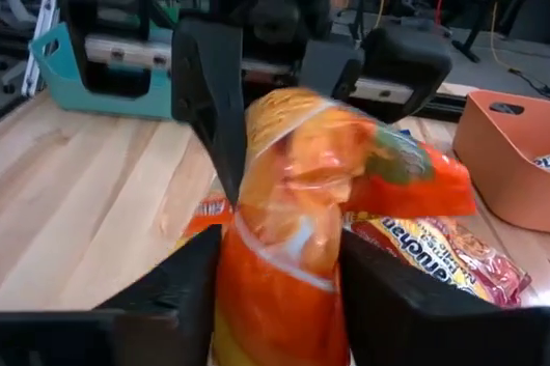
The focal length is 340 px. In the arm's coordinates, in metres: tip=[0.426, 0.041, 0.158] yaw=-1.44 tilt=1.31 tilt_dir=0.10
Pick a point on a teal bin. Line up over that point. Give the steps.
Teal bin: at (75, 97)
Spot straight below the gripper: (280, 244)
Error right in the image ~ -0.223 m
Error up in the image ~ 0.340 m
Image right, in the arm's axes = (cos(yaw), sin(yaw)) = (cos(-1.44), sin(-1.44)) = (0.130, -0.991)
Image up, in the arm's axes = (-sin(yaw), cos(yaw)) = (0.991, 0.130)
Move = error right * image right + error up * image up = -0.223 * (0.130, -0.991) + 0.340 * (0.991, 0.130) = (0.308, 0.265) m
Target = tip + move = (0.426, 0.041) + (0.308, 0.265) = (0.734, 0.306) m
Length of the move = sqrt(0.308**2 + 0.265**2) = 0.406 m
Lined up before the move (within 0.02 m)? 0.406 >= 0.02, so no
